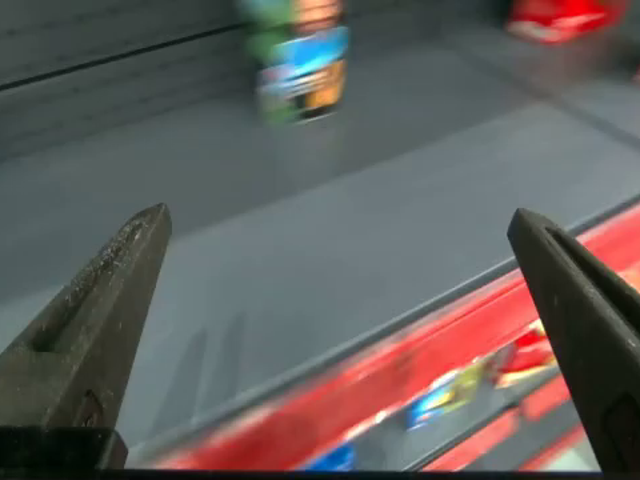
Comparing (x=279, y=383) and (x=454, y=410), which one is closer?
(x=279, y=383)

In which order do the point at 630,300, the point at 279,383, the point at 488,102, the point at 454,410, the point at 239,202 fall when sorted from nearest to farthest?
the point at 630,300
the point at 279,383
the point at 239,202
the point at 488,102
the point at 454,410

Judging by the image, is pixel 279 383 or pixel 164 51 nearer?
pixel 279 383

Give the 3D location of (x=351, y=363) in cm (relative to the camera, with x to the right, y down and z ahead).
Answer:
(1.4, 5.7, 20.1)

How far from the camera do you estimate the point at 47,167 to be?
0.30 m

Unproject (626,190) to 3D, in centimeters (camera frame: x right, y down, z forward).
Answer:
(20.3, -3.3, 29.8)

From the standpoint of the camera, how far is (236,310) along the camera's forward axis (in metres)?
0.22

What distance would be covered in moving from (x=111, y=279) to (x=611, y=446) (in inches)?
4.08

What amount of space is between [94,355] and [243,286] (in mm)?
150

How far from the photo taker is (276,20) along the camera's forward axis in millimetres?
279

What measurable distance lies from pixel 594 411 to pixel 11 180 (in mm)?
342

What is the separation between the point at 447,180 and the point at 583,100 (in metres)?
0.17

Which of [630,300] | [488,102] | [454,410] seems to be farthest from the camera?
[454,410]

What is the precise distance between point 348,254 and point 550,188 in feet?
0.50

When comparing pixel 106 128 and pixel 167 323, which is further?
pixel 106 128

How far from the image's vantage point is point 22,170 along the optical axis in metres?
0.30

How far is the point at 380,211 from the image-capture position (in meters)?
0.28

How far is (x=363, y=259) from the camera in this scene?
0.800 feet

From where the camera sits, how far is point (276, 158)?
0.987 feet

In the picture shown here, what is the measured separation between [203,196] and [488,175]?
19.3cm

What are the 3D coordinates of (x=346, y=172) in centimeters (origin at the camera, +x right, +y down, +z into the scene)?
(1.7, -4.5, 29.8)

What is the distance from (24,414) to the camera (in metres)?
0.06

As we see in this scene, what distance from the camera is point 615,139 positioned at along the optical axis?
0.34m
